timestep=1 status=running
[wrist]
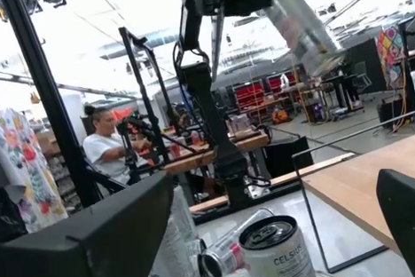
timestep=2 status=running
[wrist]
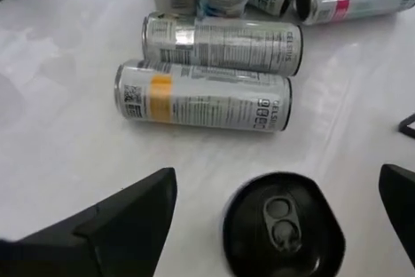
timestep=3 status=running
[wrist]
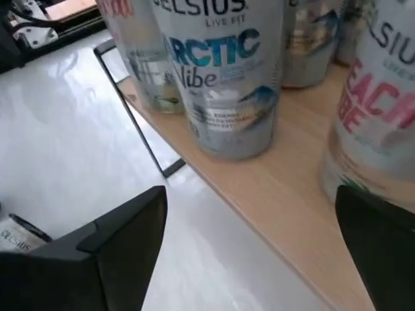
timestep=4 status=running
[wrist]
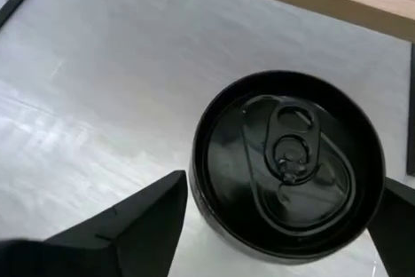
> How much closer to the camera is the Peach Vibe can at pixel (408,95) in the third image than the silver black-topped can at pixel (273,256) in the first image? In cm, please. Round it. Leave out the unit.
15
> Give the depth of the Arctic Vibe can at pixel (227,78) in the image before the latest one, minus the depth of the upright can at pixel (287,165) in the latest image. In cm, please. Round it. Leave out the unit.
2
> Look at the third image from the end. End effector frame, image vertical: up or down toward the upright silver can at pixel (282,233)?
down
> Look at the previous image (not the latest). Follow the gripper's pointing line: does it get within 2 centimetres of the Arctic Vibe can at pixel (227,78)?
No
